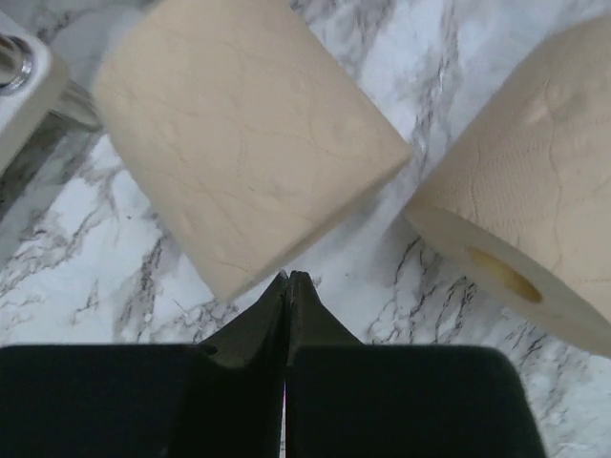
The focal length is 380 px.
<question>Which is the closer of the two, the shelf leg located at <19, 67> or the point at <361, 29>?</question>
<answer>The shelf leg located at <19, 67>.</answer>
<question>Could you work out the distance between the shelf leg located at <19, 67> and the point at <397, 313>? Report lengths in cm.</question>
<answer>Best guess: 24 cm.</answer>
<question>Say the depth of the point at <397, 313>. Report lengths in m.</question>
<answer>Its depth is about 0.23 m.</answer>
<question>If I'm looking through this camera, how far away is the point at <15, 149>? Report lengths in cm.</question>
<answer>Its depth is about 20 cm.</answer>
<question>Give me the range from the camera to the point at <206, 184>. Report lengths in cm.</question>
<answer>About 14 cm.</answer>
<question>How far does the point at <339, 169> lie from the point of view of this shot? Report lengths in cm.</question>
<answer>Looks like 14 cm.</answer>
